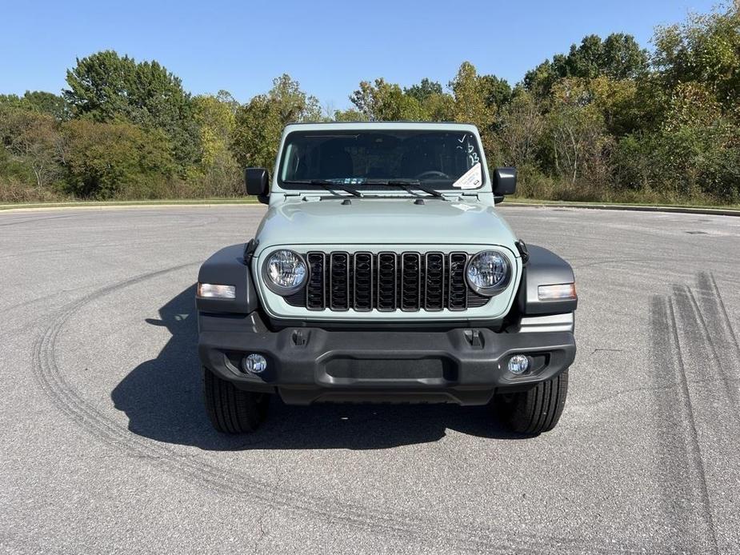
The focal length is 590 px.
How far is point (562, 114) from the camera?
31.7 metres

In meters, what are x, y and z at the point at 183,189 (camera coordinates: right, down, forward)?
(-10.02, -4.75, 31.81)

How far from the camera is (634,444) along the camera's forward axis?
3.57m

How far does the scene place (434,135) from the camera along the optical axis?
4.70 meters

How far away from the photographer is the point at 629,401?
4230mm

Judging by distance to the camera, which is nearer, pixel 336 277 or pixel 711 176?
pixel 336 277

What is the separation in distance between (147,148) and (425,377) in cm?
3515

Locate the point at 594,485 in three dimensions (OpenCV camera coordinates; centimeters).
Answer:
(118, 109, 312)

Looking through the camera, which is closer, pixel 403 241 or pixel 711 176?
pixel 403 241

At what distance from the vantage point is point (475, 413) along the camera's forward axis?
13.3ft

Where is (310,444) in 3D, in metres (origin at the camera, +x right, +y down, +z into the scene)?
(-0.36, 1.01, 3.59)

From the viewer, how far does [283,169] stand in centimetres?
469

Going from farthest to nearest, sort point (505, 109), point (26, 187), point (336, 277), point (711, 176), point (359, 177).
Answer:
point (505, 109)
point (26, 187)
point (711, 176)
point (359, 177)
point (336, 277)

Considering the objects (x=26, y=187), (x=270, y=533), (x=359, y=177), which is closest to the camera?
(x=270, y=533)

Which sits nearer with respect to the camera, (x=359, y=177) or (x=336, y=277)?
(x=336, y=277)

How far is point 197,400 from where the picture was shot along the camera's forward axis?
13.9 ft

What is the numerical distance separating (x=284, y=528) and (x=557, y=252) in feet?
31.4

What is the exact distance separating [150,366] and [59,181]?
110 ft

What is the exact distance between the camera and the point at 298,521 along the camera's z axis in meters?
2.79

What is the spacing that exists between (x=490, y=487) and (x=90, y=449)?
2.31 meters

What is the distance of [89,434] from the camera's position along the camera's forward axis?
3.68 meters

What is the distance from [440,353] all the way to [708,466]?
170 centimetres

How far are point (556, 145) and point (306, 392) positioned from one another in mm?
30057
